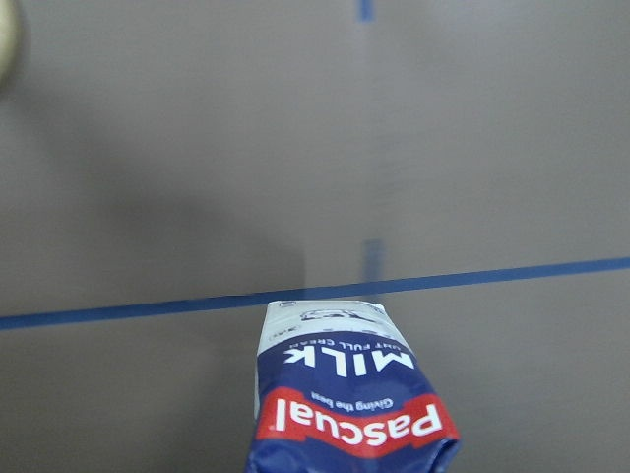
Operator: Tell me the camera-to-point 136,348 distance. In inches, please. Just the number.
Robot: 12.8
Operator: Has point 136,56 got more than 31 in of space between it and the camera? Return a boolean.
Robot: false
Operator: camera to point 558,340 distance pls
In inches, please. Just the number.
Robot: 14.4
